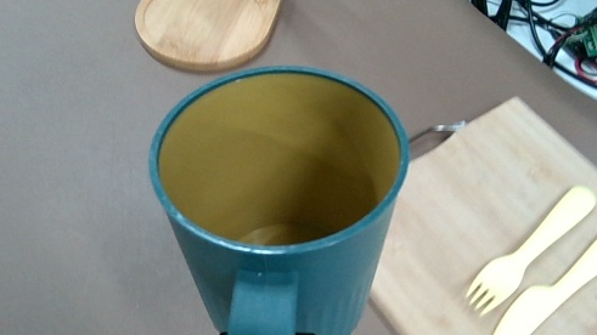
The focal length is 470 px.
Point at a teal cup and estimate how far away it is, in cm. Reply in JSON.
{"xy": [280, 163], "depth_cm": 20.4}
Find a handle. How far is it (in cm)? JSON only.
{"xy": [579, 199], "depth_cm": 38.6}
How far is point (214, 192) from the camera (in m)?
0.19
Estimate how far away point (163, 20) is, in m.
0.47
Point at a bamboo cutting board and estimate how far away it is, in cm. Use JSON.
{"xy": [477, 193], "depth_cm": 38.7}
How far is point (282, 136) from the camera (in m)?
0.19
